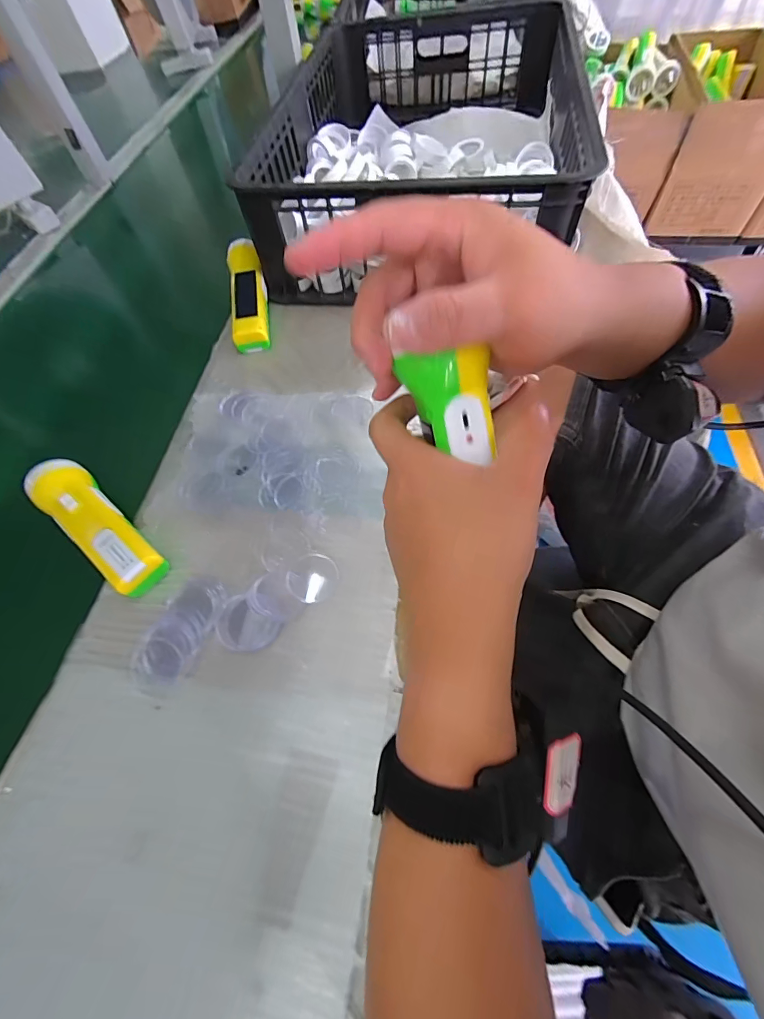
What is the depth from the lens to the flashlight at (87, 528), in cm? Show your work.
Opposite edges: (37, 464), (153, 587)
True span parallel to the image plane ≈ 15.8 cm
Span in the image = sqrt((153 - 37)^2 + (587 - 464)^2) = 169 px
Focal length ≈ 390 px
Distance from the camera = focal length * true span / span in the image = 390 * 15.8 / 169 = 36.5 cm
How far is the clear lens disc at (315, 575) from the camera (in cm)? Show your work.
Opposite edges: (294, 596), (331, 559)
True span parallel to the image plane ≈ 4.5 cm
Span in the image = sqrt((331 - 294)^2 + (596 - 559)^2) = 52 px
Distance from the camera = focal length * true span / span in the image = 390 * 4.5 / 52 = 33.8 cm
